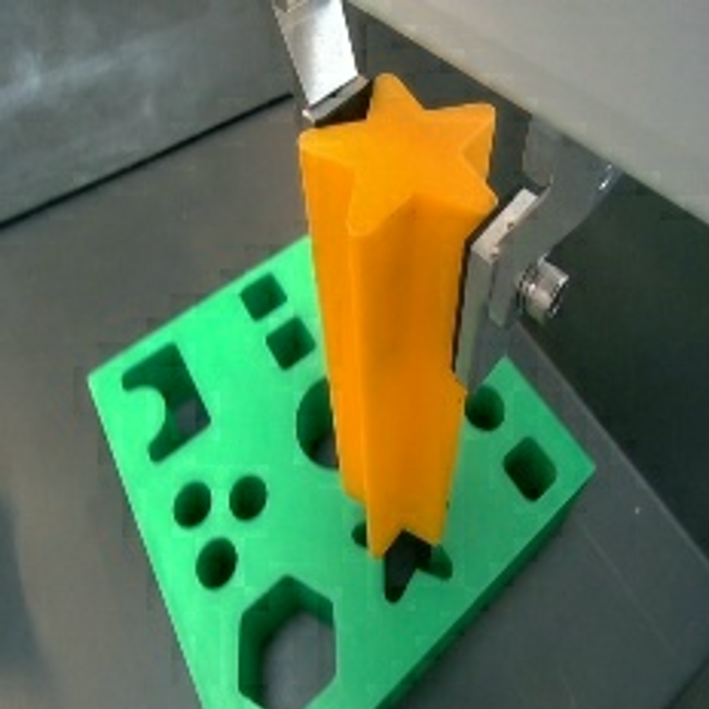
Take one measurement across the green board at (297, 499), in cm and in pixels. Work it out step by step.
Physical size ≈ 23.7 cm
Edges: (141, 343), (441, 643)
Size in the image = √((441 − 141)² + (643 − 343)²) = 424 px
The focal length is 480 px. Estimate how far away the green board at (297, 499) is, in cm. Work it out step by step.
Distance = focal length × physical size ÷ size in the image = 480 × 23.7 ÷ 424 = 26.8 cm
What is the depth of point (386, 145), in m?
0.126
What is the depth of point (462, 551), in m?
0.258
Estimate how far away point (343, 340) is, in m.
0.159
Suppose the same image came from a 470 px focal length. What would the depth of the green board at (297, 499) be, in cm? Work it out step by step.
Distance = focal length × physical size ÷ size in the image = 470 × 23.7 ÷ 424 = 26.3 cm
